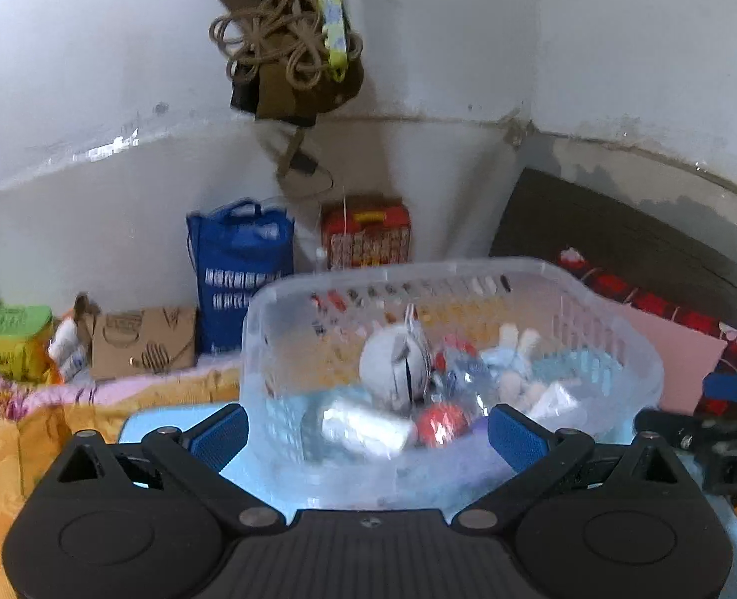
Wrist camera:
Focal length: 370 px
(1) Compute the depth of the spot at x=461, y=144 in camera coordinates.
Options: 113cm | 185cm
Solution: 113cm
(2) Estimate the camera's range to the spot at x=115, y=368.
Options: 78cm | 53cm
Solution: 78cm
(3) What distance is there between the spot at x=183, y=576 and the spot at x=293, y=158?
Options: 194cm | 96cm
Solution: 96cm
